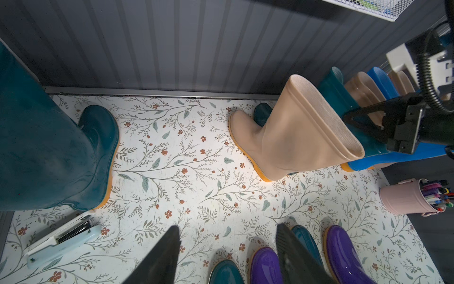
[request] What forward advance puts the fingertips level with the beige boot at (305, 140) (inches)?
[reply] About 8.3 in.
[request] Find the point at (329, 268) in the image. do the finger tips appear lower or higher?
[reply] Higher.
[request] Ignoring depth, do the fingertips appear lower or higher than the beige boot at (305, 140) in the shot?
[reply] Lower.
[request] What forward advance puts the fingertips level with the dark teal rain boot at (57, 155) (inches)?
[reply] About 4.8 in.
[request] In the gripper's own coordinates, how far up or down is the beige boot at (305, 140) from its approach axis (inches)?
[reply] 1.9 in down.
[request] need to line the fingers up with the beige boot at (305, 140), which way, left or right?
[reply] Right.
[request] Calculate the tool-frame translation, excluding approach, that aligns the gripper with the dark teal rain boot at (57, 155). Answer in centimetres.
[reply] 23.0 cm left, 2.5 cm down.
